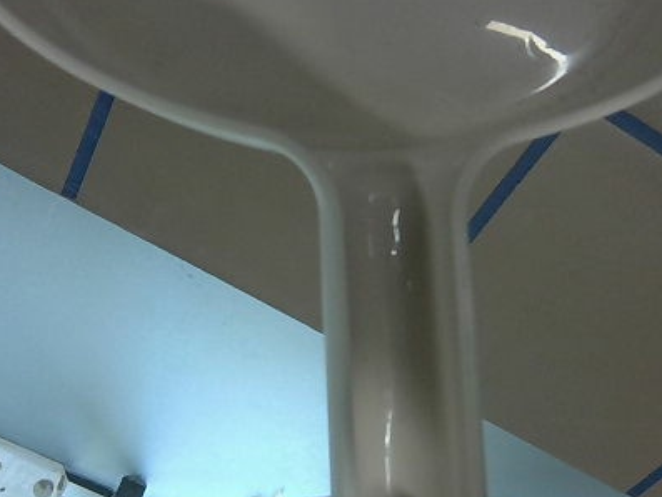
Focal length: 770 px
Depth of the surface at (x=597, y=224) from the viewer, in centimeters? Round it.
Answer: It's 47 centimeters away.
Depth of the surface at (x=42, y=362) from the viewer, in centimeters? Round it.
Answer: It's 167 centimeters away.
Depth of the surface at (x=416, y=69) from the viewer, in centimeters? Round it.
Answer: It's 23 centimeters away.
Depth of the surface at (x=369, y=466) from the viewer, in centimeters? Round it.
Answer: It's 15 centimeters away.
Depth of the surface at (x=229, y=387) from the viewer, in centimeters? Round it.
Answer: It's 162 centimeters away.
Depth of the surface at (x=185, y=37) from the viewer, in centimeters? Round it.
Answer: It's 22 centimeters away.
